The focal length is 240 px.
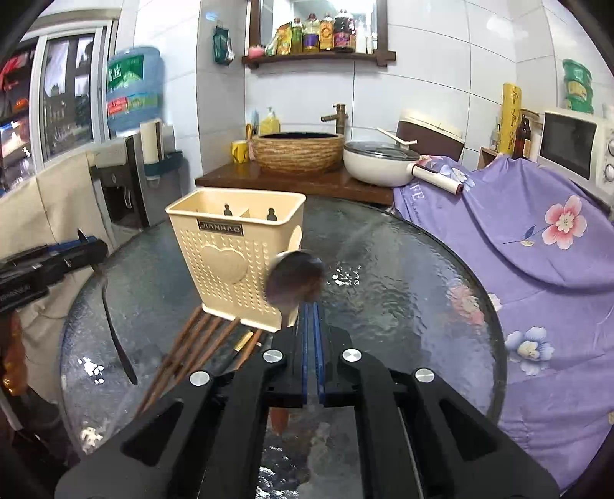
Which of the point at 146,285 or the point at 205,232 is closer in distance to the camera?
the point at 205,232

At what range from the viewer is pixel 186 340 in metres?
0.26

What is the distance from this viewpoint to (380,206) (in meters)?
0.77

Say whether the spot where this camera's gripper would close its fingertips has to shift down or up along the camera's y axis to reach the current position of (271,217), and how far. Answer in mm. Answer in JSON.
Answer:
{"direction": "up", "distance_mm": 73}

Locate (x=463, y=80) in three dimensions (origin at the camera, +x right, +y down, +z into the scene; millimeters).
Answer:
(770, -822, 739)

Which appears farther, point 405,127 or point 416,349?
point 405,127

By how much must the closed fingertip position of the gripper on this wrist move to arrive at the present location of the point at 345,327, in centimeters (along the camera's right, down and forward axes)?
(5.0, 6.6, 16.3)

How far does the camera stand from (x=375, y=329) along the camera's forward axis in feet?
0.94

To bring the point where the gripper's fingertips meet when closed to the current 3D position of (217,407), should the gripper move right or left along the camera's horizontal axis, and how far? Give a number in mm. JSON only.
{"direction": "left", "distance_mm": 28}

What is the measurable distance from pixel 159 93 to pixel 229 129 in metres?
0.43

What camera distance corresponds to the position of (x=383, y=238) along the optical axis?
48.9cm

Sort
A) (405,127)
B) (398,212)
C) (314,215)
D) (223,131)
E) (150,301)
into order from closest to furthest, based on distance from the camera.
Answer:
(150,301), (314,215), (398,212), (405,127), (223,131)

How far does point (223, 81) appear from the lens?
2.911 feet

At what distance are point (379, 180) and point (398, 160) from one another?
0.10m

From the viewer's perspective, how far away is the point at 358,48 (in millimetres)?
764

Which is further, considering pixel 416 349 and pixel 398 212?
pixel 398 212

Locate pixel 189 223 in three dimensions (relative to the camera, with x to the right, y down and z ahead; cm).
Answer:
(-12.1, -2.5, 22.2)

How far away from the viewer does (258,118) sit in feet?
3.73

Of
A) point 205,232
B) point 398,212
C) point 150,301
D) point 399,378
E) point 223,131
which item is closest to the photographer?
point 399,378

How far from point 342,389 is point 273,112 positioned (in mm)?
1283

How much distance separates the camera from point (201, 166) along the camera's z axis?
36.97 inches

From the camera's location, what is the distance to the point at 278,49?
2.751 feet

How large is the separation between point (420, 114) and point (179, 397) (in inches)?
41.97

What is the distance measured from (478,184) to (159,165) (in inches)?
46.52

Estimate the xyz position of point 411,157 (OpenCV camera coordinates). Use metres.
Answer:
(0.358, -0.309, 0.702)

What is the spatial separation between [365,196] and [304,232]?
0.34 meters

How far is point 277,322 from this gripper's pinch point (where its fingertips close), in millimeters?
161
